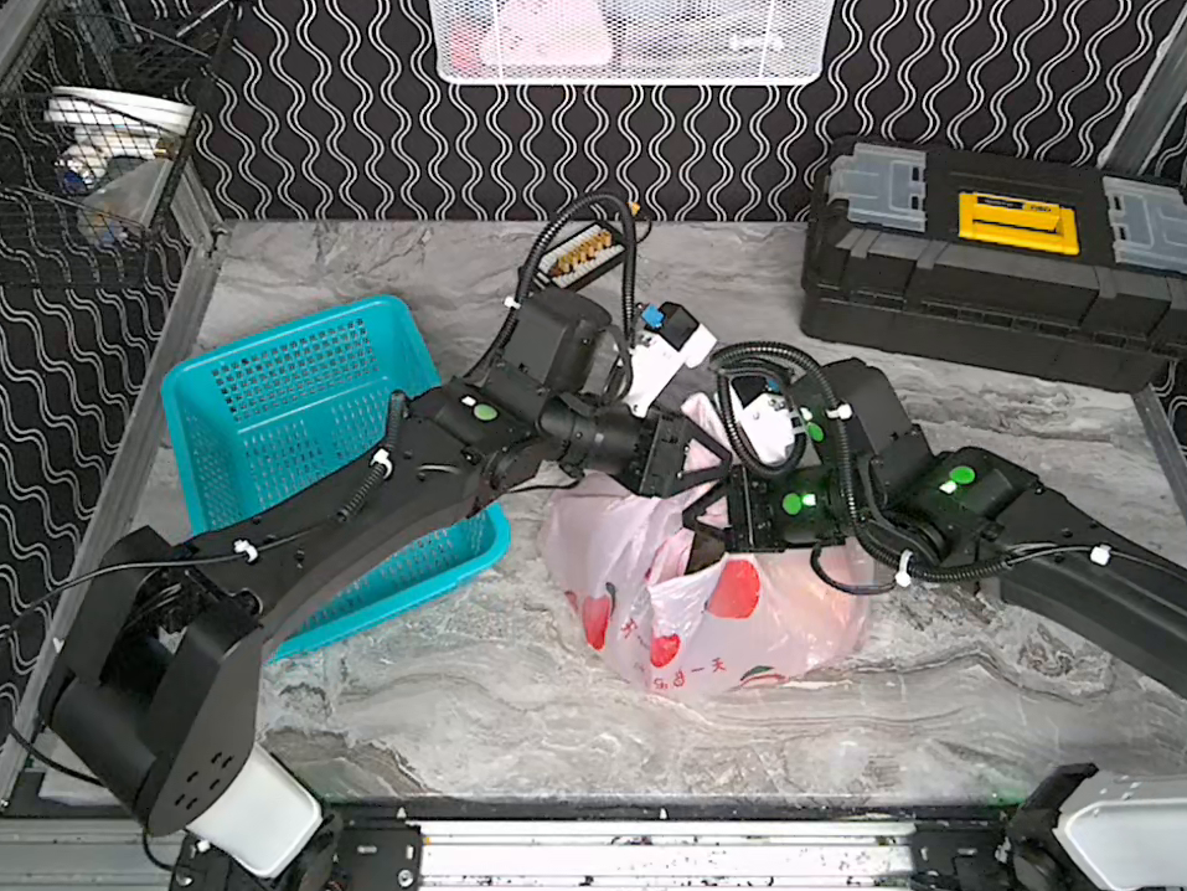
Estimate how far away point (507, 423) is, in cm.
62.3
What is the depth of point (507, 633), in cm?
89.0
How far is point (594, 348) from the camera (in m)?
0.668
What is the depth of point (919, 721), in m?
0.842
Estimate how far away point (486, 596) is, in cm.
91.1
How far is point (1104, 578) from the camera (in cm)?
51.8
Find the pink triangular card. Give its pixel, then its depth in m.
(525, 30), 0.889 m
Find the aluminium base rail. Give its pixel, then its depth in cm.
(552, 880), 76.9 cm
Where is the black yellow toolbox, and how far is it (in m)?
(1121, 261), 0.955 m
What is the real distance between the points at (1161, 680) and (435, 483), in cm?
41.6
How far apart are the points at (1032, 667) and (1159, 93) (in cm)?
67.1
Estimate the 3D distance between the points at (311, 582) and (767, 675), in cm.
46.1
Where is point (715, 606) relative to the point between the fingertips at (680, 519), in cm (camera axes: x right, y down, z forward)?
3.0, 7.4, 0.0
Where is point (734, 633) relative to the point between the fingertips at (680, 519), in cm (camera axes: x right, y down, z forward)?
4.6, 9.7, -0.2
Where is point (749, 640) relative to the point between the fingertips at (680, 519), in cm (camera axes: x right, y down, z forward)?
5.6, 9.8, -1.8
